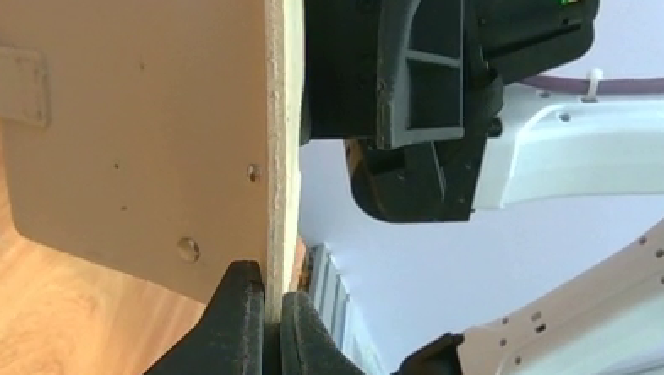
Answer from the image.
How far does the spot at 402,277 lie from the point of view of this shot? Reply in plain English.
Its depth is about 34.7 in.
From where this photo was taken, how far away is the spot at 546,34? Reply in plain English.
Close to 12.9 in.
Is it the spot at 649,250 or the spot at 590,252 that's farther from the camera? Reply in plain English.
the spot at 590,252
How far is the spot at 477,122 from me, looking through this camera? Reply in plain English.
Roughly 13.9 in from the viewpoint.
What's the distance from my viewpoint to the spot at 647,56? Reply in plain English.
29.9 in or so.
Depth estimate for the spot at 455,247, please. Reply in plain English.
That's 34.0 in.
